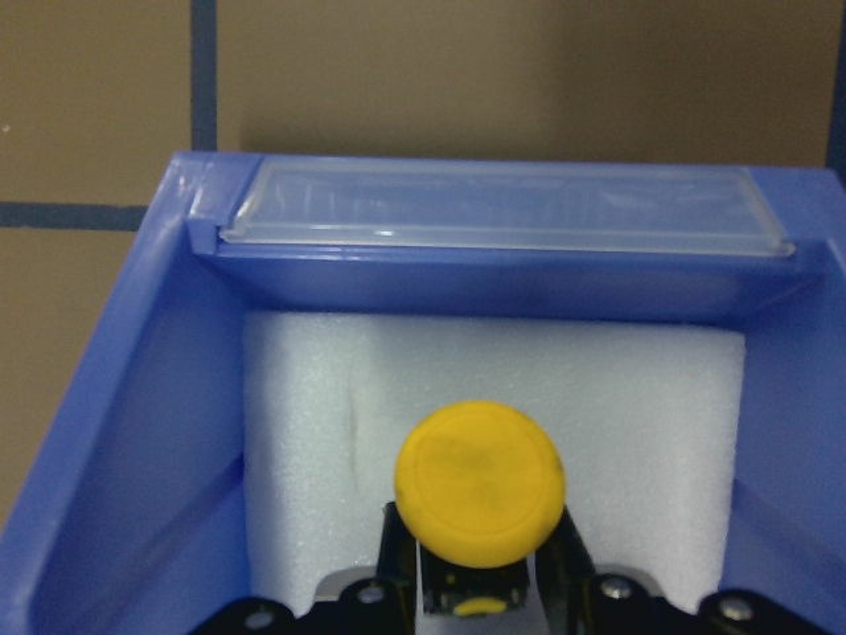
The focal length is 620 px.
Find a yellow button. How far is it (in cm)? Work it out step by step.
Position in the image: (480, 482)
Edges: (394, 484), (565, 484)
Apparent size = 565 - 394 = 171 px
Physical size: about 3.9 cm
Distance from the camera = focal length * physical size / apparent size = 620 * 3.9 / 171 = 14.1 cm
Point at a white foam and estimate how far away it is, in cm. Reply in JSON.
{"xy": [636, 402], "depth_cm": 21.6}
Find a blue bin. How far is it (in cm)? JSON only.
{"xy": [124, 541], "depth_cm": 14.9}
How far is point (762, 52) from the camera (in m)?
0.222
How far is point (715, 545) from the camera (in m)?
0.224
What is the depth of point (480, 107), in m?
0.228
